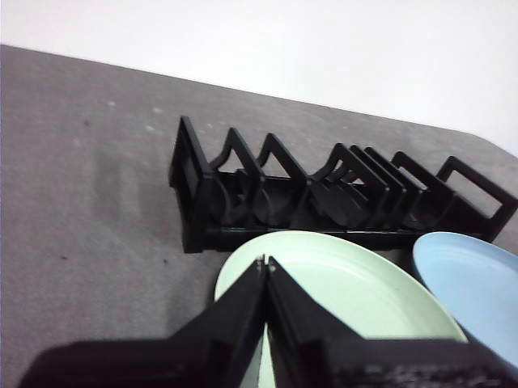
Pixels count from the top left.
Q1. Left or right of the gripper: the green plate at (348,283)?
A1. Right

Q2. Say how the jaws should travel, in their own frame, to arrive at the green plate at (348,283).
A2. 78 mm right, 128 mm down, 181 mm forward

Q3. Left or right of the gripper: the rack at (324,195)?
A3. Right

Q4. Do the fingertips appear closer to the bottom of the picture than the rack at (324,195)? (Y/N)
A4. Y

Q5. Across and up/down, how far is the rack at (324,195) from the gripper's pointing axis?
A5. 71 mm right, 84 mm down

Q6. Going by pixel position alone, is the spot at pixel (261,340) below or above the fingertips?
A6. Below

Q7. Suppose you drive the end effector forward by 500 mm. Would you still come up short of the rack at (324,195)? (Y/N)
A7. N

